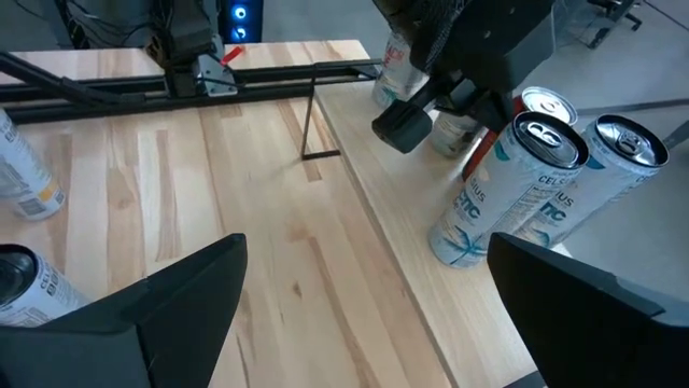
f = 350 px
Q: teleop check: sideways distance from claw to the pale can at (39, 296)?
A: 0.247 meters left.
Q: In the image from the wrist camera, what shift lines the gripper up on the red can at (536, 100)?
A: 0.172 meters right, 0.021 meters up.
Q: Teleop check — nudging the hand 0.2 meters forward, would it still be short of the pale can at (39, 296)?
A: Nope.
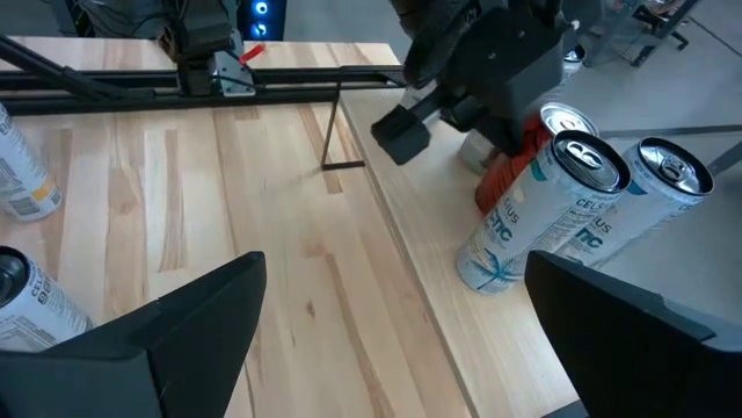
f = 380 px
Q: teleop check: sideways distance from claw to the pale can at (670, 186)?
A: 0.190 meters right.
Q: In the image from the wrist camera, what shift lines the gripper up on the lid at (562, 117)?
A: 0.161 meters right, 0.012 meters up.
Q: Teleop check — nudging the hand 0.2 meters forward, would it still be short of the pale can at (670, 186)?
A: Nope.
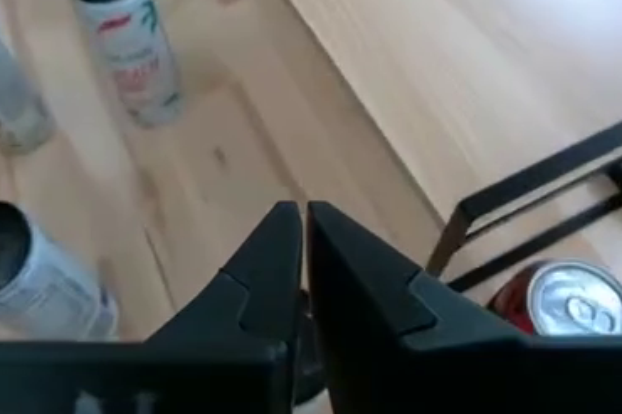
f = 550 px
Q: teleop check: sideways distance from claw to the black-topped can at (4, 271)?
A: 0.142 meters left.
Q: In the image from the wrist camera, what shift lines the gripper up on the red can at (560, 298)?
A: 0.147 meters right, 0.125 meters down.
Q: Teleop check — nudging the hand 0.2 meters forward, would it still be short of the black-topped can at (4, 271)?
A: Nope.
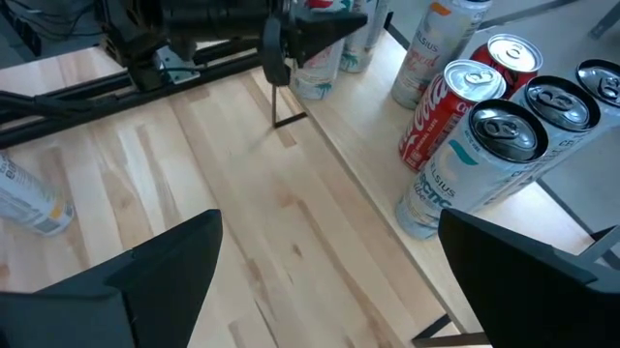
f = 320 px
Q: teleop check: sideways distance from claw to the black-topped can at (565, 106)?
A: 0.175 meters right.
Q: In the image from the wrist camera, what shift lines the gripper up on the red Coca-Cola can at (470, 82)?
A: 0.132 meters right, 0.033 meters up.
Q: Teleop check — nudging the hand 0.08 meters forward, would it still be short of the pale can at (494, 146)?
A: Yep.
